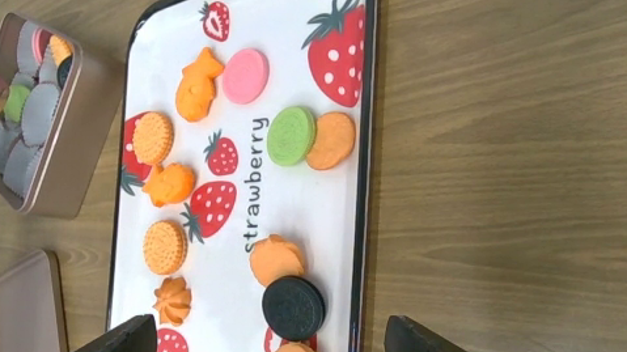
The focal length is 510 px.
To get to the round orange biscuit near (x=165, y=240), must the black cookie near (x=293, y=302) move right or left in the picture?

Left.

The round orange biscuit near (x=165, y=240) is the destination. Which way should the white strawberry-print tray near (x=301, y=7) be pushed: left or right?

Left.

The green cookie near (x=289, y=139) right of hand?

Yes.

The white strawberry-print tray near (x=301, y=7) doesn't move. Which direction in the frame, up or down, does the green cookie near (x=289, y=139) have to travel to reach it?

Up.

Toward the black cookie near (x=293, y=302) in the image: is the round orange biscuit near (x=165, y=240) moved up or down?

Down.

